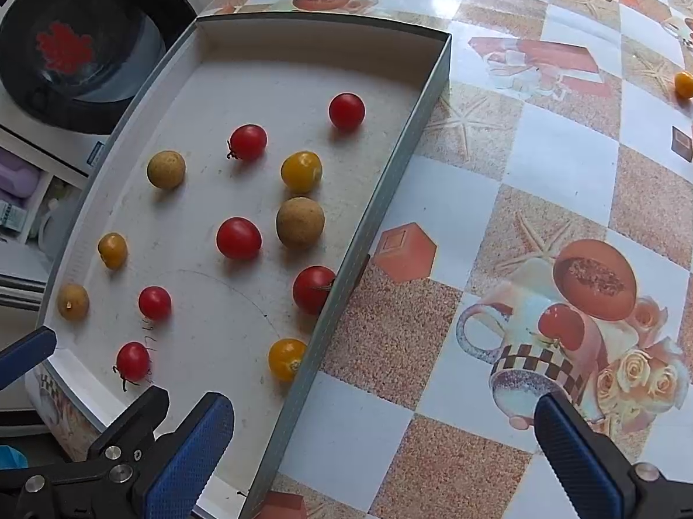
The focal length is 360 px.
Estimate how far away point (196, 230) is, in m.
0.195
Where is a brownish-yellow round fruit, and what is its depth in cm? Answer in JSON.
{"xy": [114, 251], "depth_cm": 18.6}
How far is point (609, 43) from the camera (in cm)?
18.6
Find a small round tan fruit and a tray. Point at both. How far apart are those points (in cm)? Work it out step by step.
Small round tan fruit: at (298, 222), depth ≈ 16.7 cm
Tray: at (269, 70), depth ≈ 21.1 cm
Difference across the image ≈ 13.2 cm
Depth difference = 21.1 - 16.7 = 4.4 cm
Total distance = √(difference across the image² + depth difference²) = √(13.2² + 4.4²) = 13.9 cm
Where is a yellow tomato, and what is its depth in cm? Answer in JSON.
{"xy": [302, 170], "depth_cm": 17.3}
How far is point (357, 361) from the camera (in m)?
0.176
